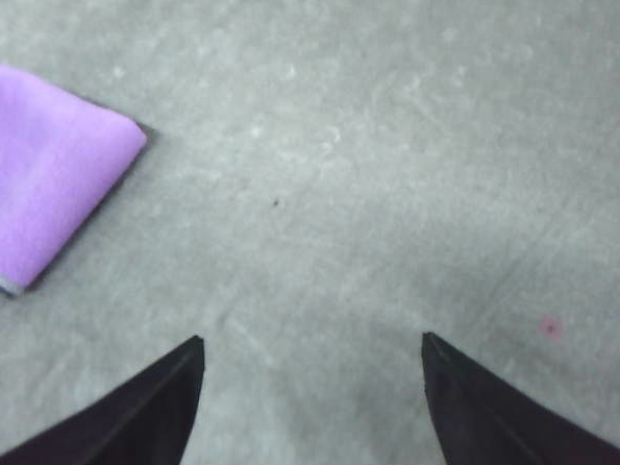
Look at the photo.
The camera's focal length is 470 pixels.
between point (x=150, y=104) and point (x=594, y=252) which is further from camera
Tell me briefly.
Probably point (x=150, y=104).
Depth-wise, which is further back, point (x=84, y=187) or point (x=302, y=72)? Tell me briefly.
Probably point (x=302, y=72).
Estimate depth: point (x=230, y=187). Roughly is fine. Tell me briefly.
Maybe 29 cm.
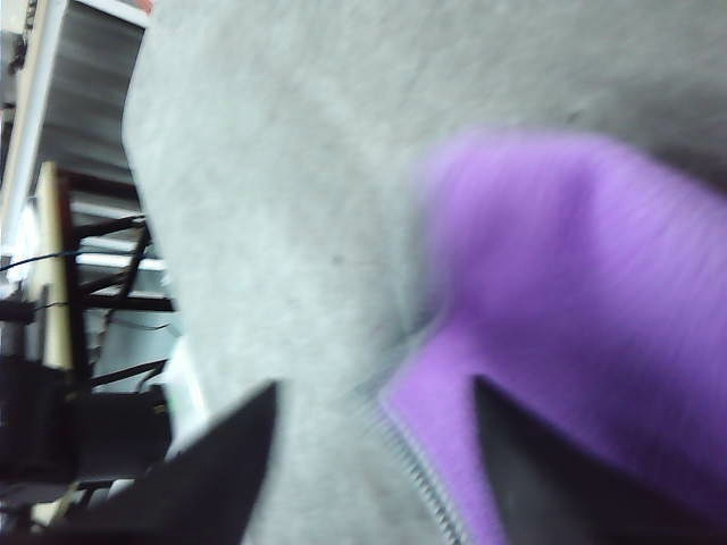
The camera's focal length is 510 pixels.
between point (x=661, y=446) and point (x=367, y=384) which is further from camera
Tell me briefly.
Probably point (x=367, y=384).
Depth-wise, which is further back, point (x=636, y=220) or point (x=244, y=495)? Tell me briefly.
Probably point (x=636, y=220).
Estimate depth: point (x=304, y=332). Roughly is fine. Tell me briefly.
Maybe 25 cm.
